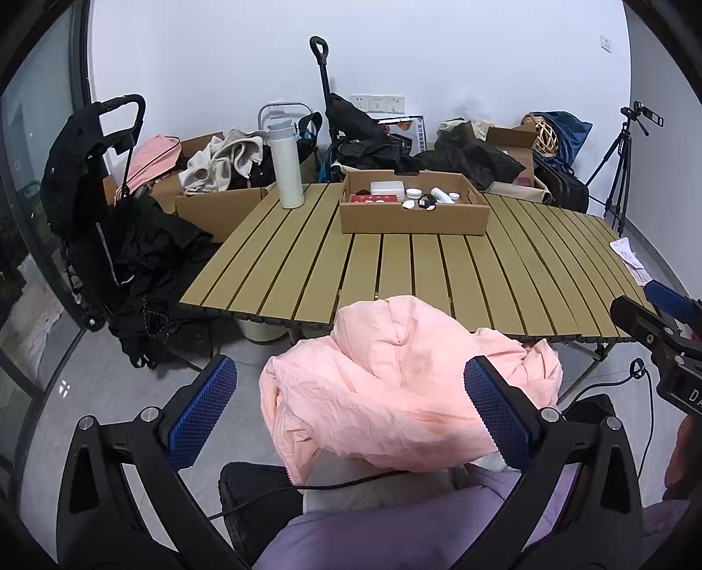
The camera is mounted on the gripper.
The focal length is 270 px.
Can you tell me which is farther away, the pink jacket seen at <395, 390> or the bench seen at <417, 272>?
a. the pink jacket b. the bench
b.
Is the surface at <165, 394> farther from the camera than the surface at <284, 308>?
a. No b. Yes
b.
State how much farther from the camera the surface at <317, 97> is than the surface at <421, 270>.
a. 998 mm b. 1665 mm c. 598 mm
c.
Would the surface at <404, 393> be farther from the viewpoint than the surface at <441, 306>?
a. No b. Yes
a.
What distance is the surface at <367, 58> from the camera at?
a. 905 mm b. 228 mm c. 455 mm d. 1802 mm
a.
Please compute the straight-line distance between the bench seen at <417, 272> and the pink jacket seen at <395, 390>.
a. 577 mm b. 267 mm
b.
